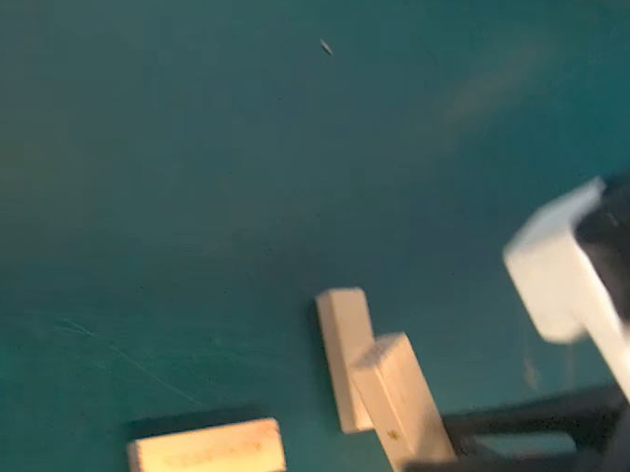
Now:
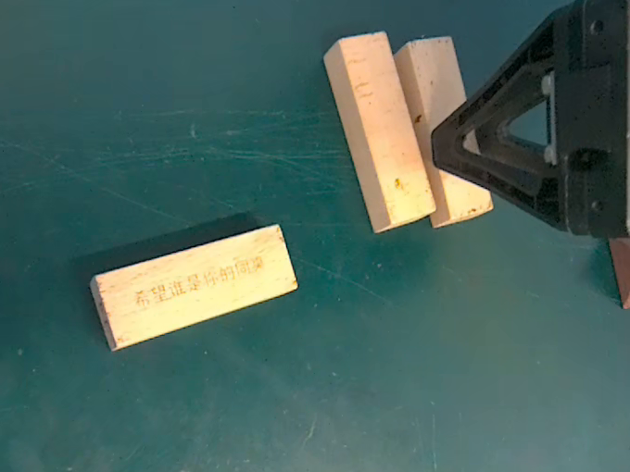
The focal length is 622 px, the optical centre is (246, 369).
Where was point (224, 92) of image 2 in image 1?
[243, 312]
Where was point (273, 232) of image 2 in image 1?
[271, 424]
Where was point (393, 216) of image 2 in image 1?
[358, 422]
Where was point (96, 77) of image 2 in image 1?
[154, 290]
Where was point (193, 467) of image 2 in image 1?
out of view
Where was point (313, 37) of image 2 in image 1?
[310, 281]
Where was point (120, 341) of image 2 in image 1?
out of view
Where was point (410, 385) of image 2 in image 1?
out of view
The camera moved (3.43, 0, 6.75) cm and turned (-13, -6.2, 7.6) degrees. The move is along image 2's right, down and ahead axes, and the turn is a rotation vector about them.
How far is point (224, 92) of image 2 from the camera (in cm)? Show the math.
Same point in image 1: (243, 312)
Lens distortion: small, but non-square pixels can throw off triangulation
Depth ~ 25.4 cm
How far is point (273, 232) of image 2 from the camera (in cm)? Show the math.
Same point in image 1: (271, 424)
Lens distortion: small, but non-square pixels can throw off triangulation
Depth ~ 24.2 cm
